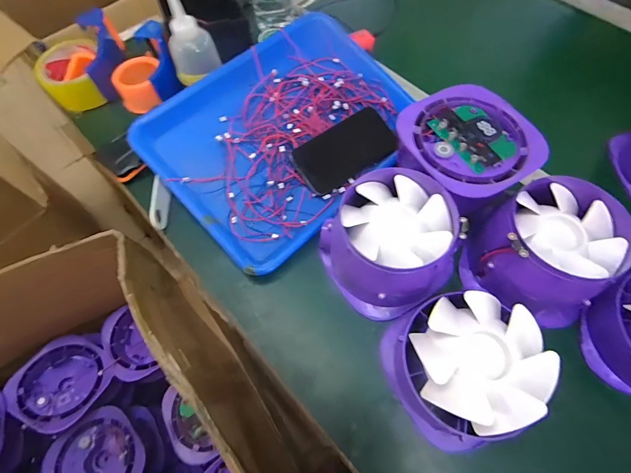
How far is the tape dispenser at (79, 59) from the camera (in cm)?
53.3
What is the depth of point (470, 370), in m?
0.28
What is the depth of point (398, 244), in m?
0.33
